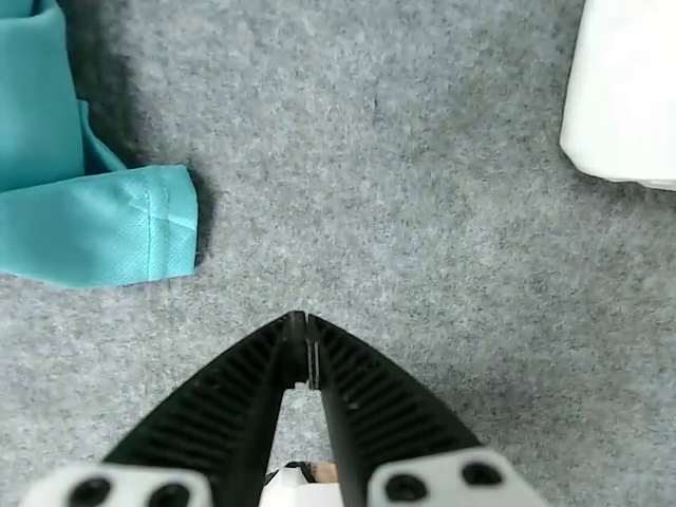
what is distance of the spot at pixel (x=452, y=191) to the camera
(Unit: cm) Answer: 19.2 cm.
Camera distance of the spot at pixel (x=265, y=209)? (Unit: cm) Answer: 19.4 cm.
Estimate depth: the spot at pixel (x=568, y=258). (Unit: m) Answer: 0.202 m.
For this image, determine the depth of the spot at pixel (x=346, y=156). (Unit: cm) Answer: 18.7 cm.
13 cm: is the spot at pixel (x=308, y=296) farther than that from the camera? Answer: Yes.
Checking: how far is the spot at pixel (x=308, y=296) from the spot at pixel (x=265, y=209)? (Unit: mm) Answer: 42 mm.
